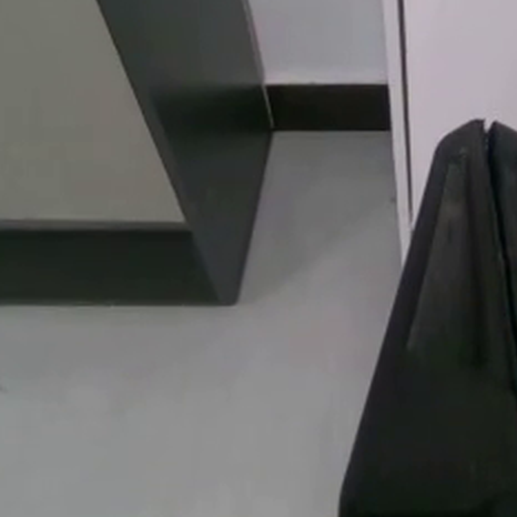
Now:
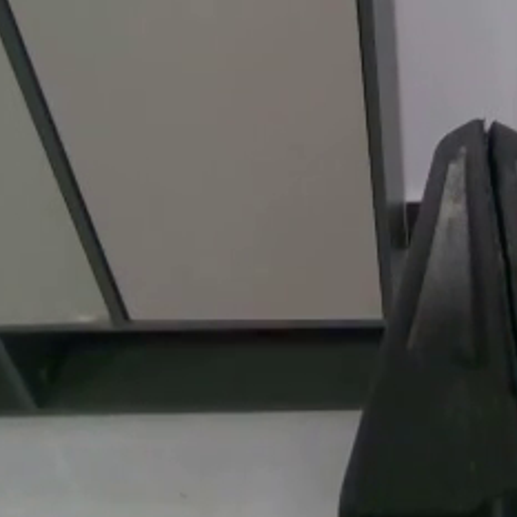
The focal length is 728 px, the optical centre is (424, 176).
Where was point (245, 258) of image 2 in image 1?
[13, 161]
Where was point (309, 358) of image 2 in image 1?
[135, 255]
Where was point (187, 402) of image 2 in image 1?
[9, 297]
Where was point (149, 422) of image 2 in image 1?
out of view
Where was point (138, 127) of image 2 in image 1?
out of view
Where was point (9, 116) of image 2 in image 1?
out of view
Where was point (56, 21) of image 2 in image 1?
out of view
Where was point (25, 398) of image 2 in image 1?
out of view
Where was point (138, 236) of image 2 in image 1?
out of view
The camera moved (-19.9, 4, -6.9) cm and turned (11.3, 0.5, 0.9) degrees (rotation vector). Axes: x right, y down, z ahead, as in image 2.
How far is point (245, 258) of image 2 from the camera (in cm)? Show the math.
Match in image 1: (13, 161)
Lens distortion: small
With the camera's turn undone = (13, 161) rotated by (-11.3, -0.5, -0.9) degrees = (-1, 313)
Disparity in x = -1 - 245 = -246 px
Pixels from centre = -1 - 424 = -425 px
Depth = (focal length * move right - pixels from centre * move ahead) / disparity = (728 * (-19.9) - (-425) * (-6.9)) / (-246) = (-14487.2 - 2932.5) / (-246) = -17419.7 / (-246) = 70.8 cm
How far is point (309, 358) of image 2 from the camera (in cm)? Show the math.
Match in image 1: (135, 255)
Lens distortion: small
With the camera's turn undone = (135, 255) rotated by (-11.3, -0.5, -0.9) degrees = (117, 411)
Disparity in x = 117 - 309 = -192 px
Pixels from centre = 117 - 424 = -307 px
Depth = (focal length * move right - pixels from centre * move ahead) / disparity = (728 * (-19.9) - (-307) * (-6.9)) / (-192) = (-14487.2 - 2118.3) / (-192) = -16605.5 / (-192) = 86.5 cm
